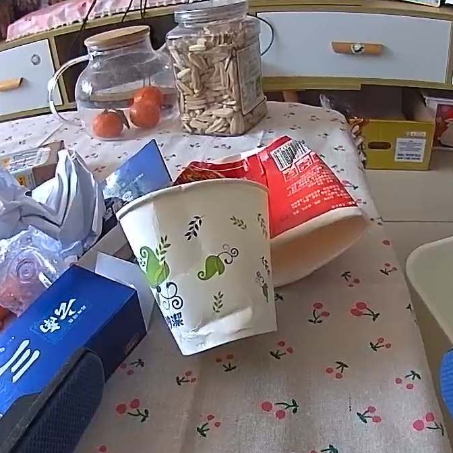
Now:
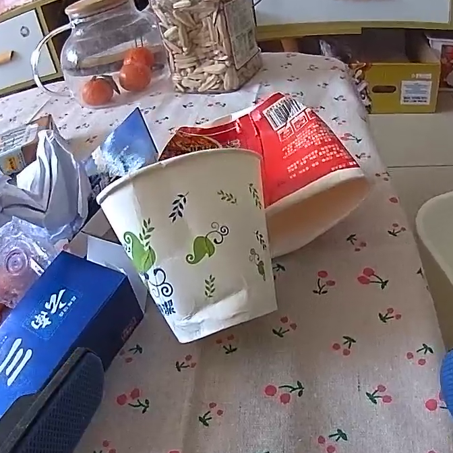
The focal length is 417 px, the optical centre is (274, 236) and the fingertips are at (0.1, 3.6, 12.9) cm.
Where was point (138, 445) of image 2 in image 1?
[135, 452]
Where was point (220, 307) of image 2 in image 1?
[225, 322]
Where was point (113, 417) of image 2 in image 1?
[111, 425]
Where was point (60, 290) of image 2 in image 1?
[70, 299]
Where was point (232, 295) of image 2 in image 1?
[238, 312]
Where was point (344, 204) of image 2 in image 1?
[341, 241]
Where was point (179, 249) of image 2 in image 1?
[191, 266]
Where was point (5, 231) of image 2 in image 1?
[19, 240]
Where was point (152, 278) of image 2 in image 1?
[163, 291]
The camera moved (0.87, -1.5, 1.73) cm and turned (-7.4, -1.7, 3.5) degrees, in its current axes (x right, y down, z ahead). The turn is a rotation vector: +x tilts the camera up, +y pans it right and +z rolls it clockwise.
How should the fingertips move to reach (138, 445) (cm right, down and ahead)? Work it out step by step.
In image 1: (135, 452)
Lens distortion: significant, but it mostly cancels in the depth
Without the rotation = (135, 452) rotated by (7.4, 1.7, -3.5) degrees = (167, 393)
Disparity in y = 393 - 445 = -52 px
Pixels from centre = 393 - 236 = 157 px
Depth = (focal length * move down - pixels from centre * move ahead) / disparity = (417 * (-1.5) - 157 * 1.73) / (-52) = (-625.5 - 271.61) / (-52) = -897.11 / (-52) = 17.3 cm
Right of the camera ≈ -6.5 cm
Down from the camera ≈ 10.0 cm
Offset = (right, down, depth) - fingertips = (-6.5, 10.0, 17.3) - (0.1, 3.6, 12.9) = (-6.6, 6.4, 4.4) cm
Would closing now pinch that exact spot? no
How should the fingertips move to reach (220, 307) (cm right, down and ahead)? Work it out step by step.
In image 1: (225, 322)
Lens distortion: small
Without the rotation = (225, 322) rotated by (7.4, 1.7, -3.5) degrees = (242, 269)
Disparity in y = 269 - 307 = -38 px
Pixels from centre = 269 - 236 = 33 px
Depth = (focal length * move down - pixels from centre * move ahead) / disparity = (417 * (-1.5) - 33 * 1.73) / (-38) = (-625.5 - 57.09) / (-38) = -682.59 / (-38) = 18.0 cm
Right of the camera = (x - centre x) * depth / focal length = (220 - 274) * 18.0 / 417 = -2.3 cm
Down from the camera = (y - centre y) * depth / focal length = (307 - 236) * 18.0 / 417 = 3.1 cm
Offset = (right, down, depth) - fingertips = (-2.3, 3.1, 18.0) - (0.1, 3.6, 12.9) = (-2.4, -0.5, 5.1) cm
Would closing now pinch that exact spot? no
